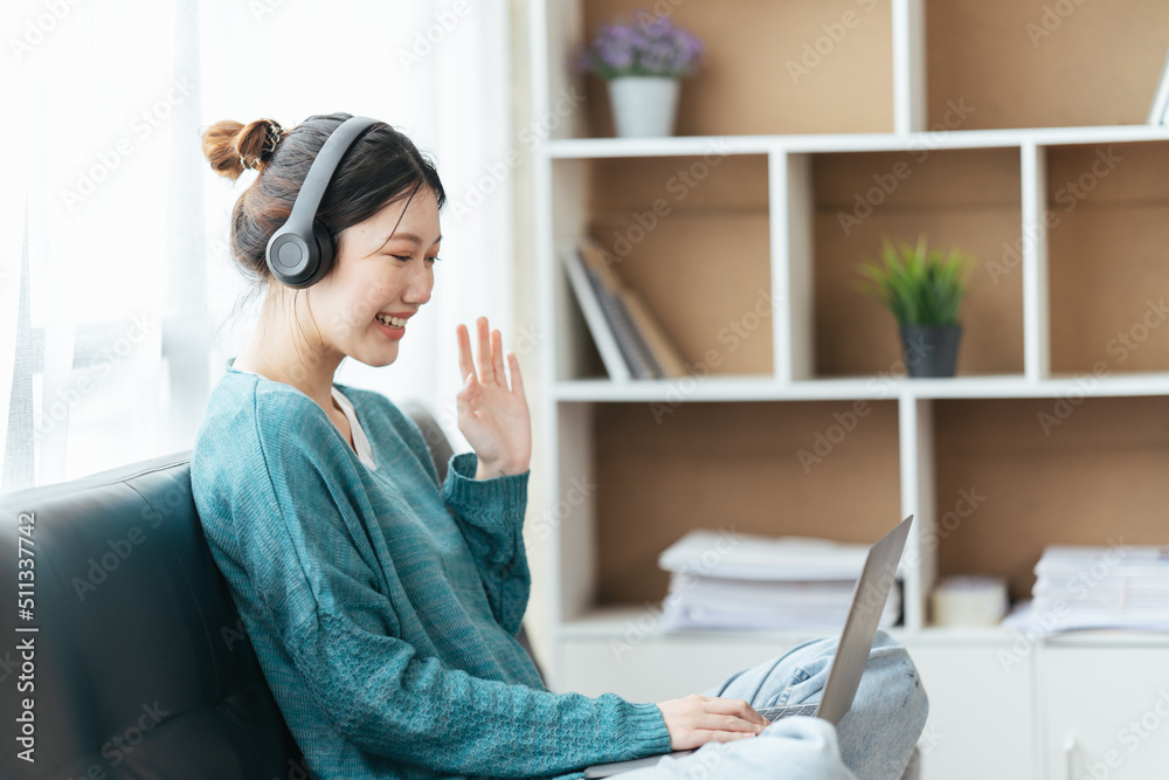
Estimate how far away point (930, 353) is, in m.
4.074
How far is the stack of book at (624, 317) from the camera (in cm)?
415.1
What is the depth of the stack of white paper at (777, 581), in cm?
409.4
